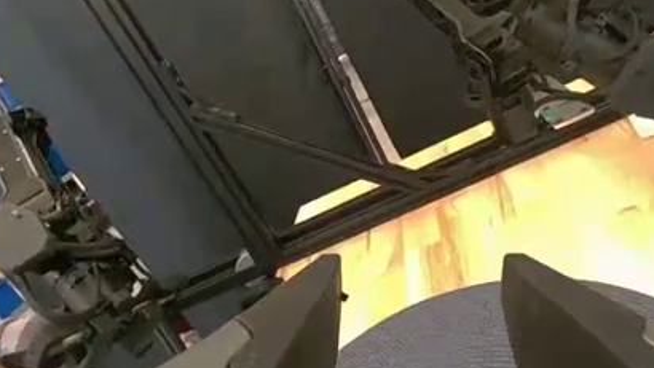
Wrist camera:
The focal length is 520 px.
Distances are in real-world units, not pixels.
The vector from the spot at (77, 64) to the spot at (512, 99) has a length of 120 centimetres.
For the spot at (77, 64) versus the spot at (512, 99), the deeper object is the spot at (77, 64).
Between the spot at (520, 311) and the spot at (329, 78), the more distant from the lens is the spot at (329, 78).
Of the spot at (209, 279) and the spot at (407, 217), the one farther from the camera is the spot at (209, 279).
